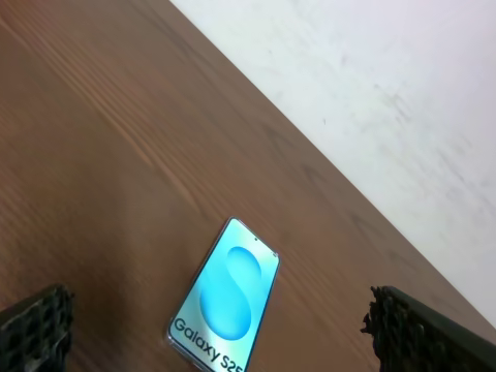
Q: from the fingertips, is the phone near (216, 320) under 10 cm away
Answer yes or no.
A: No
